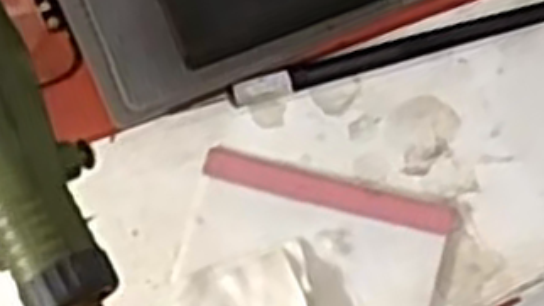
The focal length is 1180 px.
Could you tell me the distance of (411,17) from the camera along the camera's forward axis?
0.39 meters

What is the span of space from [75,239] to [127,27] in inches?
7.66

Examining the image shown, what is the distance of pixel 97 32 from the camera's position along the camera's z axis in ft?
1.27

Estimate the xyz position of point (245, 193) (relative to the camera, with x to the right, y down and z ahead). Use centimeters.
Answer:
(-0.8, 1.3, 37.7)

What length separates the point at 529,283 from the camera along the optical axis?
1.204ft

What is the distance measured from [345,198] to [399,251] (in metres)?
0.02

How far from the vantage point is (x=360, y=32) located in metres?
0.39

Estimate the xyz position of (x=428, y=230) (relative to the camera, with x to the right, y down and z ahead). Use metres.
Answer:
(0.049, 0.024, 0.370)

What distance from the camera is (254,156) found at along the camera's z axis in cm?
38.3

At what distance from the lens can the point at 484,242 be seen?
371 mm

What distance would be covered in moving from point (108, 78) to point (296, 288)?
0.09 meters

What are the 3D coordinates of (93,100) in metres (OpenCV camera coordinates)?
(-0.058, -0.017, 0.388)

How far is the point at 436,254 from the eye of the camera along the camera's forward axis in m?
0.37

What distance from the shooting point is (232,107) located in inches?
15.18

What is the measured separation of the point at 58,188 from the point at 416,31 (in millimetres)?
211

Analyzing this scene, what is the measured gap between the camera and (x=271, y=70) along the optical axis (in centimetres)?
38.5
